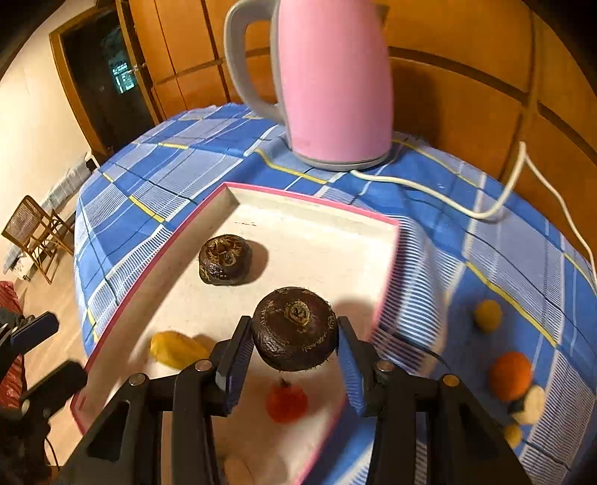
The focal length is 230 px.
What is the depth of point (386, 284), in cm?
14.3
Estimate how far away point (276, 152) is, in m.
0.303
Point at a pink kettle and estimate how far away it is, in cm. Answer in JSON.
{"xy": [330, 64], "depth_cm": 16.3}
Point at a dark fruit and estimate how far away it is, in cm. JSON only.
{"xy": [295, 335], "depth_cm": 9.6}
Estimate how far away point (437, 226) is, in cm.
19.7
